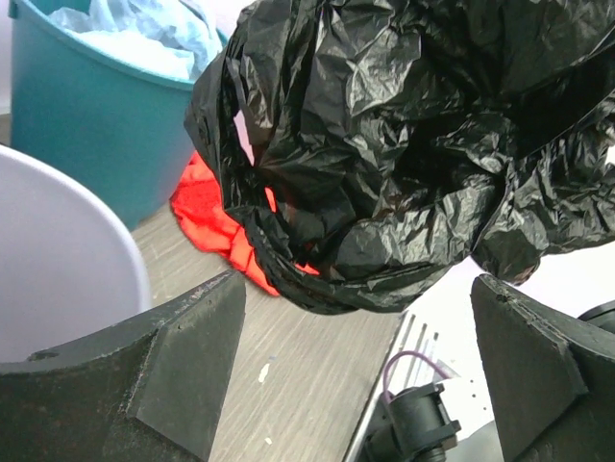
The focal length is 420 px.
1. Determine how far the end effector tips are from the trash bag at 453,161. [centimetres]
6.4 centimetres
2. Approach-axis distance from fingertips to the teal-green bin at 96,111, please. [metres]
0.298 metres
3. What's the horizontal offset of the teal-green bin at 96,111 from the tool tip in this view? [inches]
11.1 inches left
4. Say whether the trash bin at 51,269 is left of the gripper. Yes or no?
yes
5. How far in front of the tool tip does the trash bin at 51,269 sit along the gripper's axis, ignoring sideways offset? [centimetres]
9.4 centimetres
